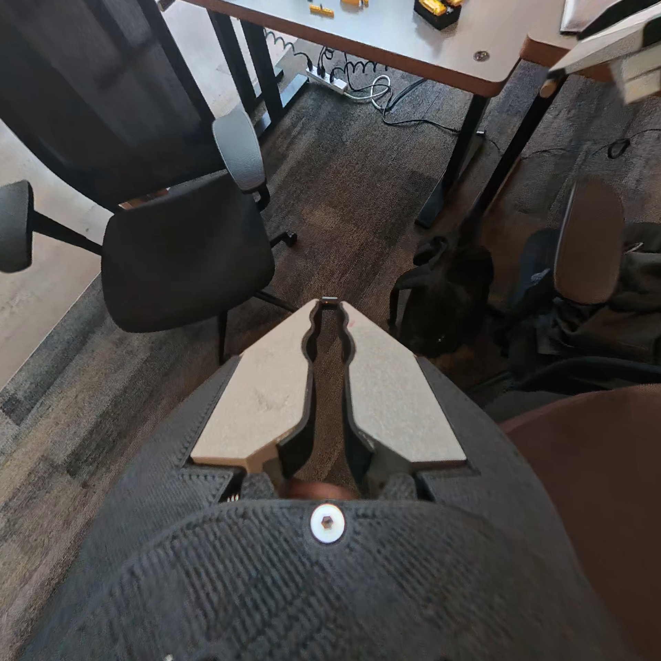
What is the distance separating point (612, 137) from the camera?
4.263 ft

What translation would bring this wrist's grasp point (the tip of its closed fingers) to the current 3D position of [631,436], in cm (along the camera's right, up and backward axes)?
(24.5, -10.1, -7.3)

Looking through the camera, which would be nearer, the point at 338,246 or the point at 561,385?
the point at 561,385

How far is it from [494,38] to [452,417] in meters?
0.962

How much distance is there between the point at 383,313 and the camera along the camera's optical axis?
3.939 ft

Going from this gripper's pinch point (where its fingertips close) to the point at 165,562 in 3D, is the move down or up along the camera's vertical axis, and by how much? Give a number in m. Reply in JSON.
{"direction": "down", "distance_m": 0.053}

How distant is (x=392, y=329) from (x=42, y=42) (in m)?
1.204

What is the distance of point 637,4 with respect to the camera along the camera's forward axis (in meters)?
0.229

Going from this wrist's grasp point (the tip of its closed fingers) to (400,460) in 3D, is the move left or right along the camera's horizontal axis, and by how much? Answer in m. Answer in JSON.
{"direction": "right", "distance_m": 0.017}

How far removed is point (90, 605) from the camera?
42 mm

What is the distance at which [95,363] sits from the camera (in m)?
1.279

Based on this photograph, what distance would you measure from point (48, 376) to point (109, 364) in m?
0.305

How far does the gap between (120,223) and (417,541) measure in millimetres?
1162

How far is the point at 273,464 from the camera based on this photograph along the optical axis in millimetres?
68

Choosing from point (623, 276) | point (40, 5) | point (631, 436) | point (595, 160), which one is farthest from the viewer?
point (595, 160)

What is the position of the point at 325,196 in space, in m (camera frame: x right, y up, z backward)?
(-0.025, 0.671, -1.391)

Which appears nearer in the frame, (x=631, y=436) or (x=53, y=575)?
(x=631, y=436)

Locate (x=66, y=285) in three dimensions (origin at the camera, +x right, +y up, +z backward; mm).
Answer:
(-1342, 226, -1409)

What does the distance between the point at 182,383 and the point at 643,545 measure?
1.339 m

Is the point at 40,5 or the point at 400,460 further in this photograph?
the point at 40,5

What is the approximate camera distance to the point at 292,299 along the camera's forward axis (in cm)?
126.3

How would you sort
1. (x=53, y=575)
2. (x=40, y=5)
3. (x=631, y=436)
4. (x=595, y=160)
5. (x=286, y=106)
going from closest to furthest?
(x=631, y=436) → (x=40, y=5) → (x=53, y=575) → (x=595, y=160) → (x=286, y=106)

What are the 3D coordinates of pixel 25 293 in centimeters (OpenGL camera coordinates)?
(-156.0, 19.0, -142.1)

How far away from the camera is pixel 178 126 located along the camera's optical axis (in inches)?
29.93

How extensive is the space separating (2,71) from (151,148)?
0.917 feet

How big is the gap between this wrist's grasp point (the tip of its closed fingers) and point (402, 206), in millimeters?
1358

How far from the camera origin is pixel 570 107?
1368mm
